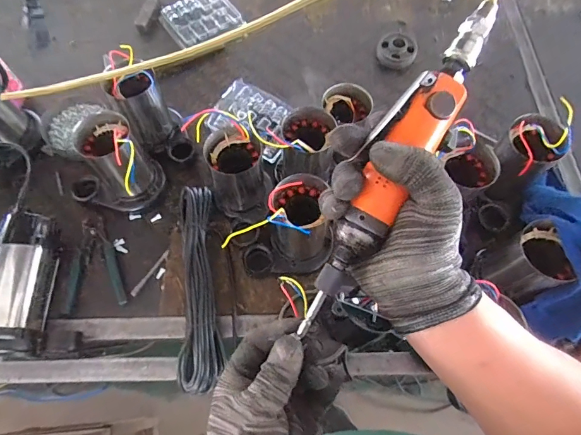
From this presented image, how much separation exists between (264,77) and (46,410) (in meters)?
1.341

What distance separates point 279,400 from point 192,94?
75.6 cm

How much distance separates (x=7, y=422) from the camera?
4.221 ft

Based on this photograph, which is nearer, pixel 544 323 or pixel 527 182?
pixel 544 323

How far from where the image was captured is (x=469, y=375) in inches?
11.71

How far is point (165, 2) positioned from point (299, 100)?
1.441ft

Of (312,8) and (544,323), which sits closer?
(544,323)

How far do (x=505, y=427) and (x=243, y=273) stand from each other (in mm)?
475

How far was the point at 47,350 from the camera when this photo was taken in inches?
23.55

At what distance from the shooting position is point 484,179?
627 millimetres

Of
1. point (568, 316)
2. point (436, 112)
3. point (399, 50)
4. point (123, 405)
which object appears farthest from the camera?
point (123, 405)

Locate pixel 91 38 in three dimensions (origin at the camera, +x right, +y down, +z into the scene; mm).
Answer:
(-511, -460, 987)

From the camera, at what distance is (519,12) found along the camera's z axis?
1029mm

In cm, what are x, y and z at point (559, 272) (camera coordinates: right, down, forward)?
(38.7, 7.9, 56.6)

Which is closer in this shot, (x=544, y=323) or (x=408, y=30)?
(x=544, y=323)

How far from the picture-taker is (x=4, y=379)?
630 millimetres

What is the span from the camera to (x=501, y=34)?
900 mm

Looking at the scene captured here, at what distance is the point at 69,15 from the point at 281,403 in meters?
1.055

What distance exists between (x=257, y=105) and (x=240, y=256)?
34.4 centimetres

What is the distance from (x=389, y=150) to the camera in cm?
26.2

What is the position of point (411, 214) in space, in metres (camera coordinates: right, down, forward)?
(0.082, -0.002, 0.267)

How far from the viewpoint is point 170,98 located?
2.818ft

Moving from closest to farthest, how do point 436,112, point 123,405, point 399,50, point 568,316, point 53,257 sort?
1. point 436,112
2. point 568,316
3. point 53,257
4. point 399,50
5. point 123,405
